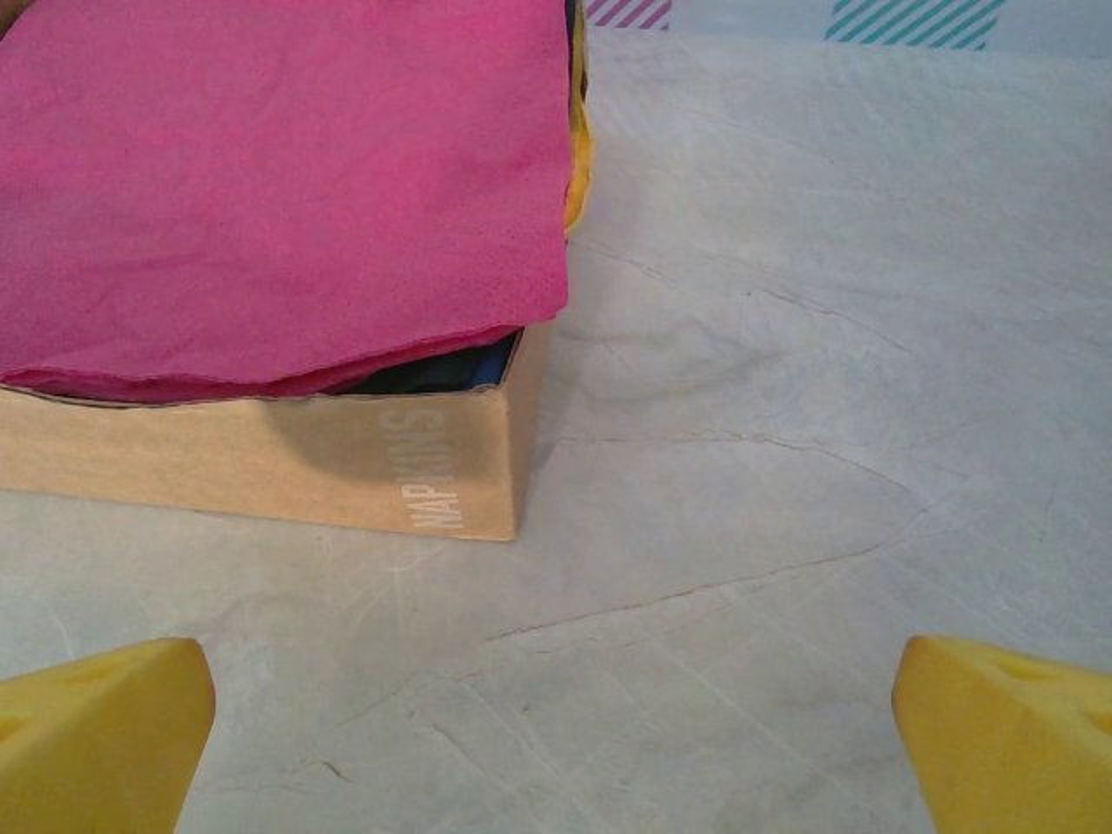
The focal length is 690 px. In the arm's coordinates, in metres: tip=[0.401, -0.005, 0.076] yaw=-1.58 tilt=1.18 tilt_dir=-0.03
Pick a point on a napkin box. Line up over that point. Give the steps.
Napkin box: at (348, 461)
Going straight down, the gripper lands at: (539, 785)
Offset right in the image ~ -0.040 m
Offset up in the image ~ 0.053 m
Image right, in the arm's axes = (cos(yaw), sin(yaw)) = (cos(-1.58), sin(-1.58)) = (-0.009, -1.000)
Image up, in the arm's axes = (-sin(yaw), cos(yaw)) = (1.000, -0.009)
Move = offset right * image right + offset up * image up = -0.040 * (-0.009, -1.000) + 0.053 * (1.000, -0.009) = (0.053, 0.040) m
New position = tip + move = (0.401, -0.005) + (0.053, 0.040) = (0.454, 0.035) m
Distance to move = sqrt(0.053**2 + 0.040**2) = 0.066 m
Lined up before moving (within 0.02 m)? 0.066 >= 0.02, so no
